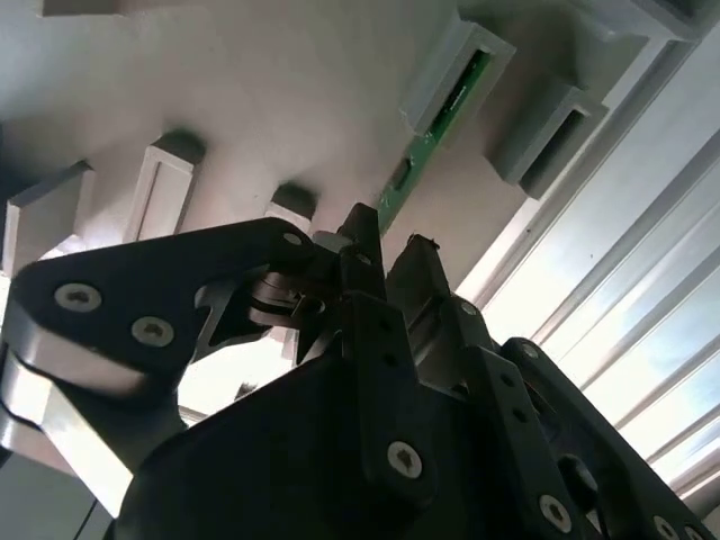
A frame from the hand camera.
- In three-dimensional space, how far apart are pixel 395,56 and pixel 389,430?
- 12.7 centimeters.
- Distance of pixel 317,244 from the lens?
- 12.3 centimeters.
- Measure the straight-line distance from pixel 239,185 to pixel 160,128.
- 3.5 centimeters.
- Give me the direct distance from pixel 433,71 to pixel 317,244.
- 7.4 centimeters.
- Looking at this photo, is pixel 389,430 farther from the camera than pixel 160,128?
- No.
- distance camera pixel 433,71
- 14.8 centimeters.
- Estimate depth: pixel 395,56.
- 15.1 centimeters.
